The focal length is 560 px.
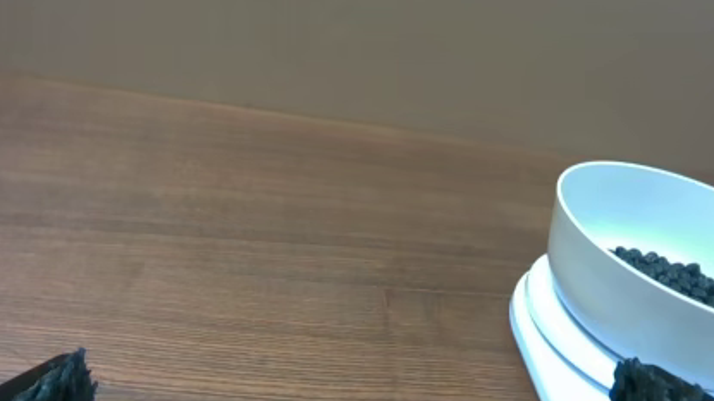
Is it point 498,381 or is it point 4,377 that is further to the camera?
point 498,381

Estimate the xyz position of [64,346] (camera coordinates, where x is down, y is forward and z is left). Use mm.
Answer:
(77, 296, 154)

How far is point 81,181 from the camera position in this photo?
1.410 feet

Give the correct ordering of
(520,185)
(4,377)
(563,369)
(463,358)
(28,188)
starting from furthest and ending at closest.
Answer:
(520,185) > (28,188) > (463,358) > (563,369) > (4,377)

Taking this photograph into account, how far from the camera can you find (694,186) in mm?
378

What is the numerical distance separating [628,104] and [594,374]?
424 mm

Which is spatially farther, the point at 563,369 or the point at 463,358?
the point at 463,358

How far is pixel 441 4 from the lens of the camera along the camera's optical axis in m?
0.562

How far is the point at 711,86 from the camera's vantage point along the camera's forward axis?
0.619 meters

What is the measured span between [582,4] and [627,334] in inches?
15.83

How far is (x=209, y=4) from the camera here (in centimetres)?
55.3

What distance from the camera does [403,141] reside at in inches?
23.69

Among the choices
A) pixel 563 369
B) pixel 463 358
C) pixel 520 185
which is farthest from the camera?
pixel 520 185

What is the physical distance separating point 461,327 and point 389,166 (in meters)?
0.221

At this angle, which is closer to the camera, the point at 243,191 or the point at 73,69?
the point at 243,191

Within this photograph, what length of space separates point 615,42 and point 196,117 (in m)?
0.446

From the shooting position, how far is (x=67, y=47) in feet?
1.864

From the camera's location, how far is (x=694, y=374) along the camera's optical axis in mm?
272

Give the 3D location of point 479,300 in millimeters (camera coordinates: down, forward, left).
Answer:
(70, 391, -86)

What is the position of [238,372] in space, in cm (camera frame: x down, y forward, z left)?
(9.2, 30.2, 6.3)

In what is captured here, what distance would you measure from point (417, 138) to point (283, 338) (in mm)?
343

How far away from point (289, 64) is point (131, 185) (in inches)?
8.81

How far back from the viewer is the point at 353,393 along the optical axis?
0.304m
